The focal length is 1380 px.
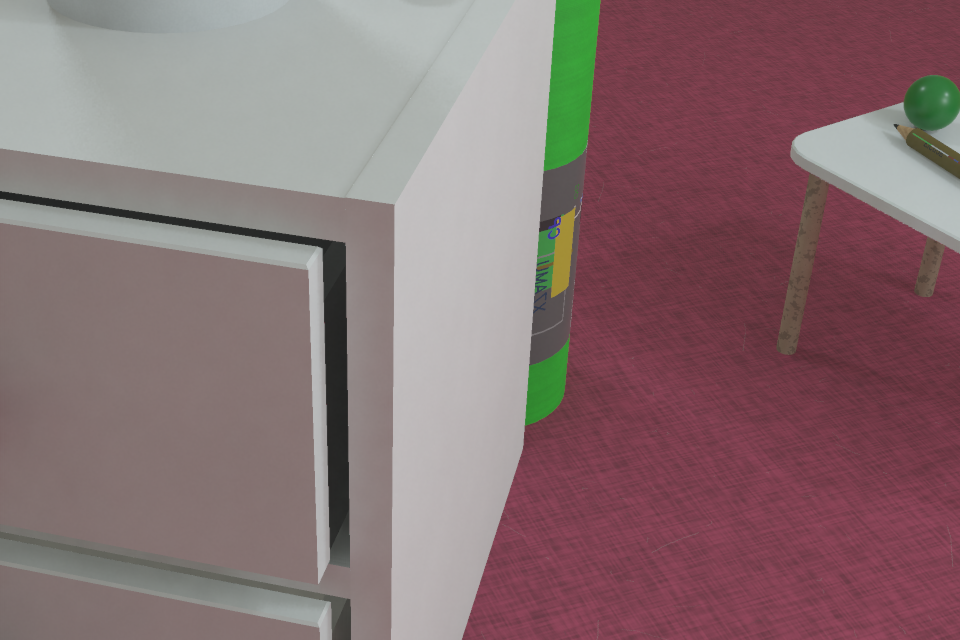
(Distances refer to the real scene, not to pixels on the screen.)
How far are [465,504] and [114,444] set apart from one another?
186 millimetres

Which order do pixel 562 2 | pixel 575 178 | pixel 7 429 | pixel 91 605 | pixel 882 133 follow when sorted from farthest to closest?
1. pixel 882 133
2. pixel 575 178
3. pixel 562 2
4. pixel 91 605
5. pixel 7 429

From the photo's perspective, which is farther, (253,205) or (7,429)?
(7,429)

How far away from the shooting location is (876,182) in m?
0.73

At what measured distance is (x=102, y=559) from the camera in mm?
465

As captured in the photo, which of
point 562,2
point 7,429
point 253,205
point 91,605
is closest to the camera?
point 253,205

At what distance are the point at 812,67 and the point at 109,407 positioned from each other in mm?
914

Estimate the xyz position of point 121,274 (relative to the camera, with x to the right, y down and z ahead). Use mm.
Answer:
(-100, -13, 386)

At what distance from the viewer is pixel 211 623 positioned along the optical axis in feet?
1.49

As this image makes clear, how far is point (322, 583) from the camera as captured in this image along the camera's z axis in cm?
45.1

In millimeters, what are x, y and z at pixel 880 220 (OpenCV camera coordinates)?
(281, -70, 969)

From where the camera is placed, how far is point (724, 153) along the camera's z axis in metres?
1.05

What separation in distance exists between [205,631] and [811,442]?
0.40m

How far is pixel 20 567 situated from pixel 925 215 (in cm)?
46.6

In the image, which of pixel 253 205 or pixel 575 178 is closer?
pixel 253 205

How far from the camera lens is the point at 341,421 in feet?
1.44

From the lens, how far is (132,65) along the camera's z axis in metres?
0.44

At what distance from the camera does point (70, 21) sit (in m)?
0.47

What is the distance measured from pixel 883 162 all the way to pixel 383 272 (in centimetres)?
44.6

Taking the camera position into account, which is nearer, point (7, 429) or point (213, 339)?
point (213, 339)

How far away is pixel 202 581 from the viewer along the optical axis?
459mm

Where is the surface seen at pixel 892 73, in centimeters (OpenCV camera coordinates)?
(35.7, -21.3, 119.5)

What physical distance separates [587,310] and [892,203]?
8.40 inches
